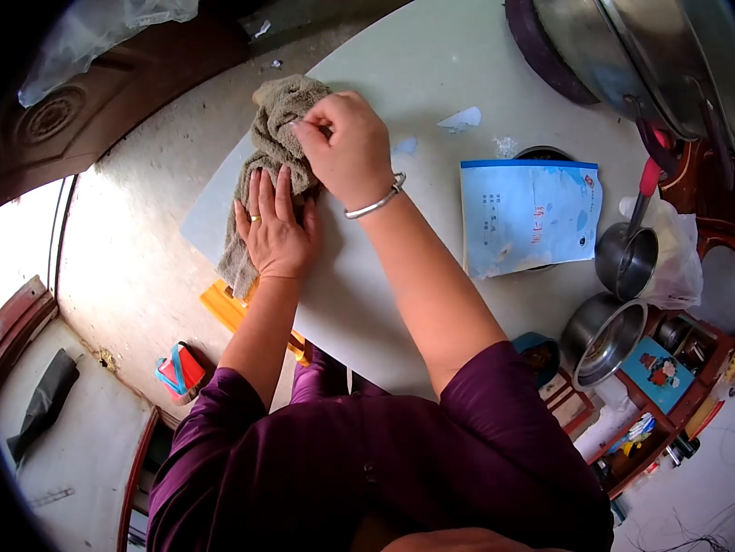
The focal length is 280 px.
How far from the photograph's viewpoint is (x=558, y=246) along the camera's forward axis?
14.81 inches

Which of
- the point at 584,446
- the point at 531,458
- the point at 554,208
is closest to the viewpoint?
the point at 531,458

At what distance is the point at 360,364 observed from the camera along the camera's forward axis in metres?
0.485

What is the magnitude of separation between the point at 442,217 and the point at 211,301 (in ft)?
2.262

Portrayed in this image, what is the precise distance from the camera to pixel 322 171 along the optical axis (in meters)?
0.238

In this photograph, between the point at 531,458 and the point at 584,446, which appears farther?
the point at 584,446

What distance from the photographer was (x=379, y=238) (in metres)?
0.259

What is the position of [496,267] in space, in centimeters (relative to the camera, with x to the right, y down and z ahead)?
(19.0, -1.4, 38.7)

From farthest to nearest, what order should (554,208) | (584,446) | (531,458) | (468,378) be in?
1. (584,446)
2. (554,208)
3. (468,378)
4. (531,458)

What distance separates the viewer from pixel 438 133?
337mm

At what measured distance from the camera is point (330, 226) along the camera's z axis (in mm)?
380

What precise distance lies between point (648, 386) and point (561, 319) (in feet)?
6.025

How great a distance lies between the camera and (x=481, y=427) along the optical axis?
20.9cm

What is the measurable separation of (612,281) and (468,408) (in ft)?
1.479

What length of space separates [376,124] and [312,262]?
206 mm

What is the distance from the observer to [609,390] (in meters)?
1.485

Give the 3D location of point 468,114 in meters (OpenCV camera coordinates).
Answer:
(0.132, -0.224, 0.325)

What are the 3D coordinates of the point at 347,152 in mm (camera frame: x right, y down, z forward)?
(-19, -105, 227)

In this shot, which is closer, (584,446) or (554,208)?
(554,208)

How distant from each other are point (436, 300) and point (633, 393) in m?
2.355

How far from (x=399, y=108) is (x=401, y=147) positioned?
0.054m

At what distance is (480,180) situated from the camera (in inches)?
13.40
